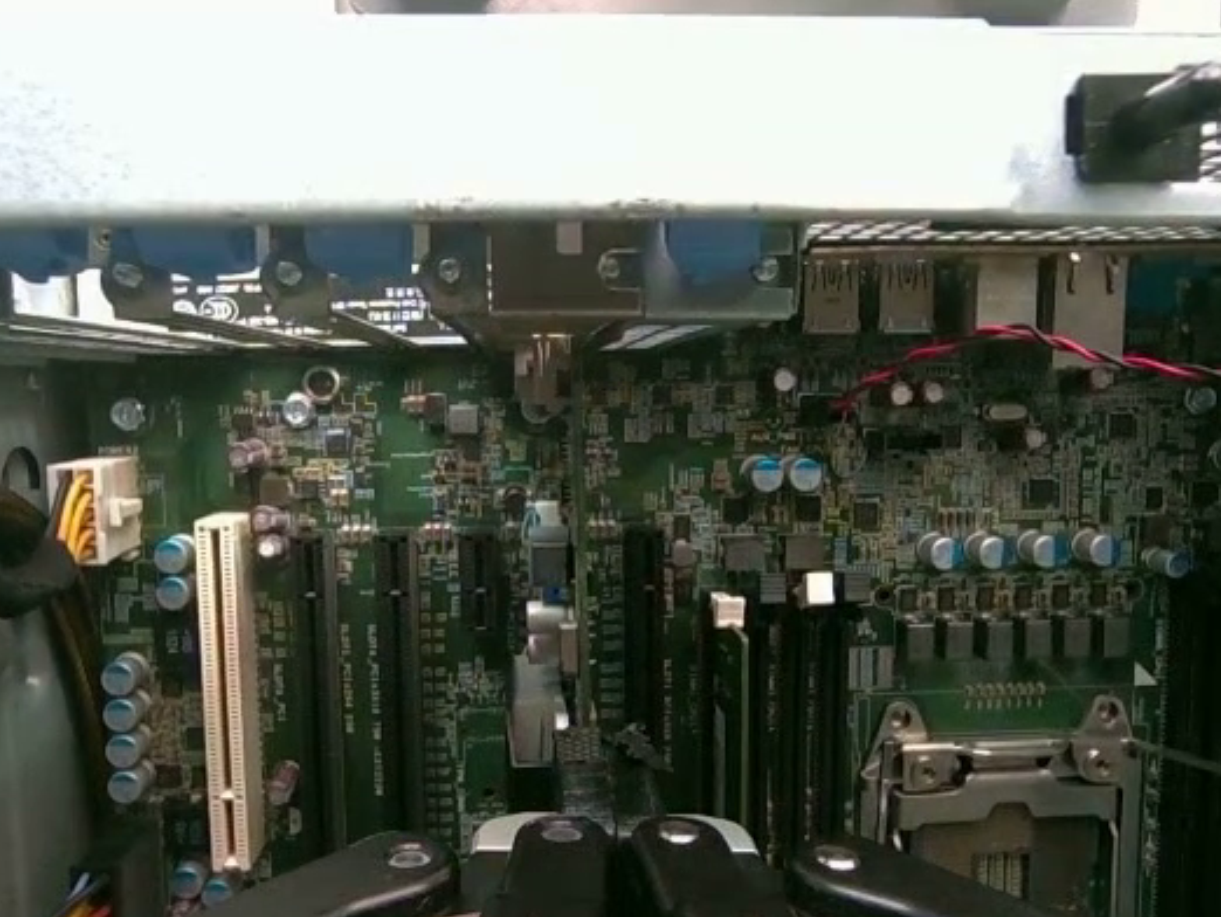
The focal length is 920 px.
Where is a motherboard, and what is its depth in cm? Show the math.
Location: (854, 578)
Edge pixels: (98, 579), (1171, 610)
Apparent span = sqrt((1171 - 98)**2 + (610 - 579)**2) = 1073 px
Actual span ~ 27.5 cm
Depth = focal length * actual span / apparent span = 920 * 27.5 / 1073 = 23.6 cm
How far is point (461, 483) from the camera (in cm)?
22.9
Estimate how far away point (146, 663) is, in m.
0.23
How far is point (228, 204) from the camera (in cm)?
7.8
